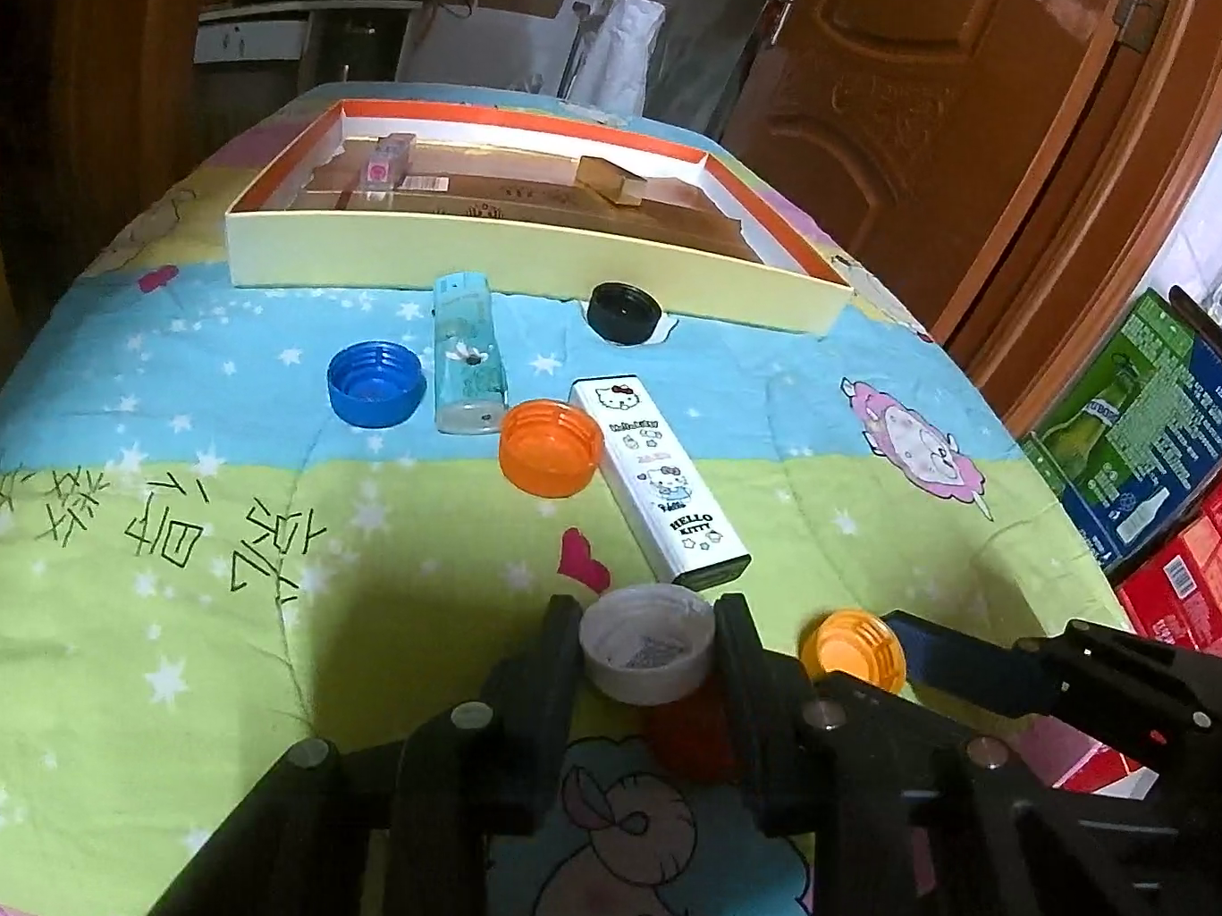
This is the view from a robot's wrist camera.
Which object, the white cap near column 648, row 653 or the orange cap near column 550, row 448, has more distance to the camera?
The orange cap sits farther back.
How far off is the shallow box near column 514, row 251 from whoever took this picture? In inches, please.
Estimated at 7.9 in.
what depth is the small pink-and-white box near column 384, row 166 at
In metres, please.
Approximately 0.235 m.
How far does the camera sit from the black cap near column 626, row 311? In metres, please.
0.217 m.
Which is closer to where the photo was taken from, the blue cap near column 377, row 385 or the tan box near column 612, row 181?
The blue cap is in front.
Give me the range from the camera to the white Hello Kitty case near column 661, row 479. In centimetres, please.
The depth is 15.7 cm.
